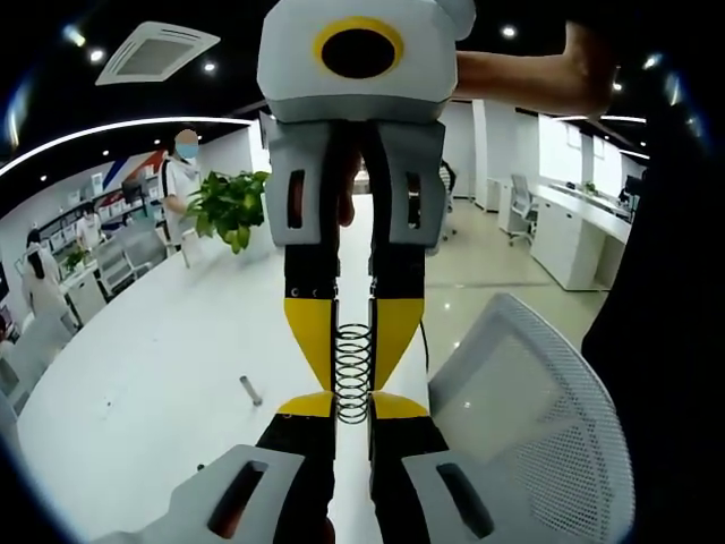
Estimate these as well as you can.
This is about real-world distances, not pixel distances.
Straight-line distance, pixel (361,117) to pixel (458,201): 568.6 cm.
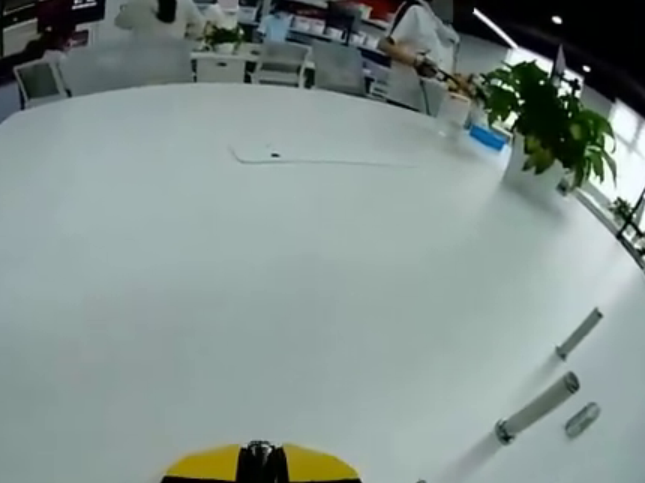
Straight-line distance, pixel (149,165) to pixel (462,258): 32.6 cm.
